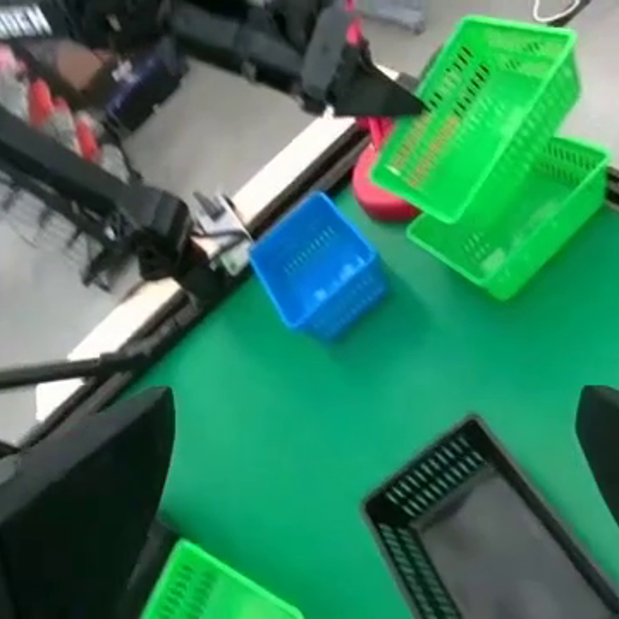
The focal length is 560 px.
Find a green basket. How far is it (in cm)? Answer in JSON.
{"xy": [501, 83], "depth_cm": 48.3}
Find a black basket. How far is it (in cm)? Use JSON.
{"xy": [454, 583], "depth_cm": 39.1}
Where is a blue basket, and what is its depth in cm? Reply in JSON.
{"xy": [313, 257], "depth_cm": 66.5}
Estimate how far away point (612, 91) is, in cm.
166.9
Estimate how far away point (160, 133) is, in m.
3.465
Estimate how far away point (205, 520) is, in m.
0.556
